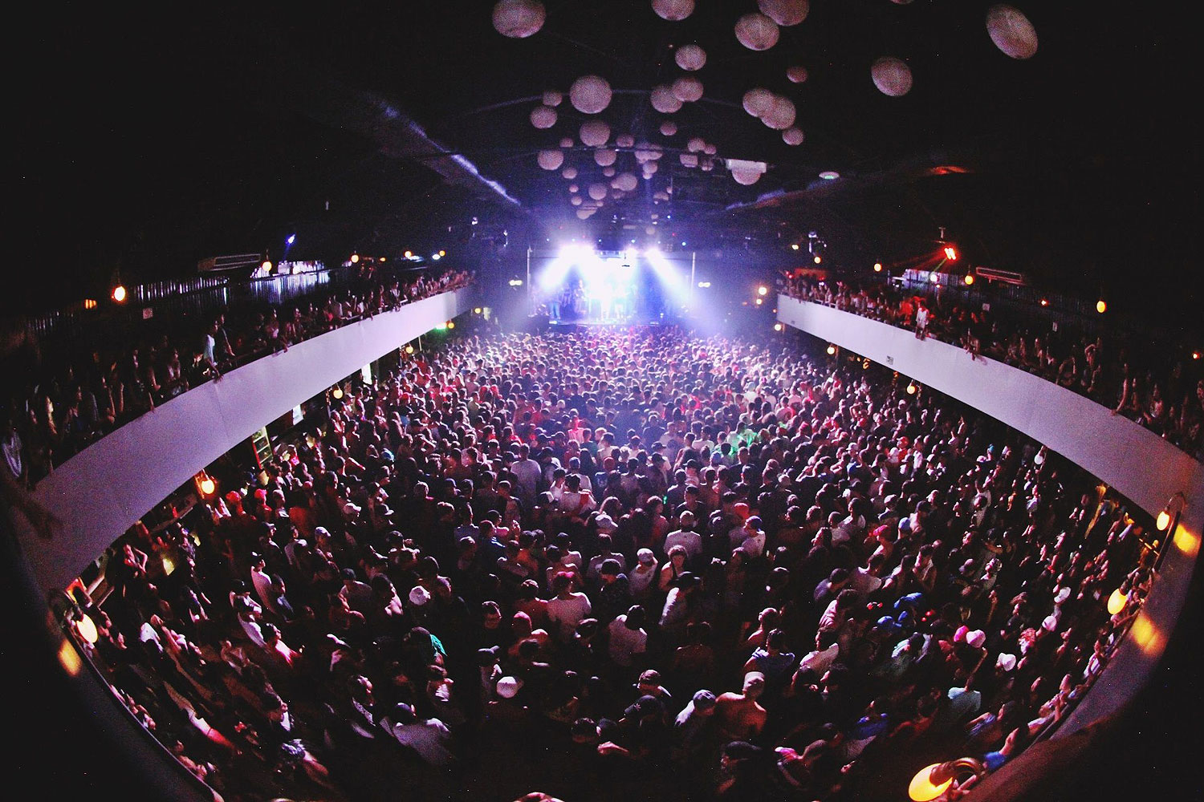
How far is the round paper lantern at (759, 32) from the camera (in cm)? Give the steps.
Opposite edges: (734, 31), (779, 31)
Physical size: about 24.8 cm
Apparent size = 779 - 734 = 45 px
Focal length: about 620 px
Distance = focal length * physical size / apparent size = 620 * 24.8 / 45 = 341.7 cm
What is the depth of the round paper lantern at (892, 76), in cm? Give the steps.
Opposite edges: (871, 76), (912, 76)
Physical size: about 24.7 cm
Apparent size = 912 - 871 = 41 px
Distance = focal length * physical size / apparent size = 620 * 24.7 / 41 = 373.5 cm
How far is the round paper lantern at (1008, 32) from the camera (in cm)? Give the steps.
Opposite edges: (991, 8), (1033, 56)
Physical size: about 30.2 cm
Apparent size = sqrt((1033 - 991)^2 + (56 - 8)^2) = 64 px
Distance = focal length * physical size / apparent size = 620 * 30.2 / 64 = 292.6 cm
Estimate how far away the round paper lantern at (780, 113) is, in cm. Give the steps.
Opposite edges: (790, 100), (768, 127)
Physical size: about 25.3 cm
Apparent size = sqrt((790 - 768)^2 + (127 - 100)^2) = 35 px
Distance = focal length * physical size / apparent size = 620 * 25.3 / 35 = 448.2 cm
